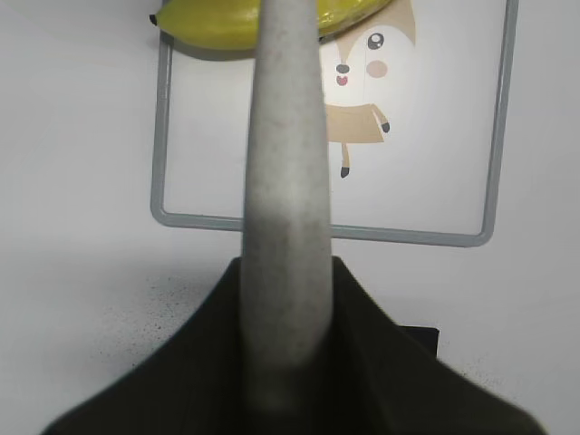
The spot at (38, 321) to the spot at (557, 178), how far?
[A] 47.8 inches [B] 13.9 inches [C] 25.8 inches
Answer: B
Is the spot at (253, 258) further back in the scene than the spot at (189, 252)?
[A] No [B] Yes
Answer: A
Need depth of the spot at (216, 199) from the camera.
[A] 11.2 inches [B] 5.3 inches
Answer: A
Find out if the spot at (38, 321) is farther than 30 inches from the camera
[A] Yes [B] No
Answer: B
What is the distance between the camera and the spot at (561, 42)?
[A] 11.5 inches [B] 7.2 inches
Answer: A
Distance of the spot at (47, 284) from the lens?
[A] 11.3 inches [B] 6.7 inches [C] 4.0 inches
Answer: A
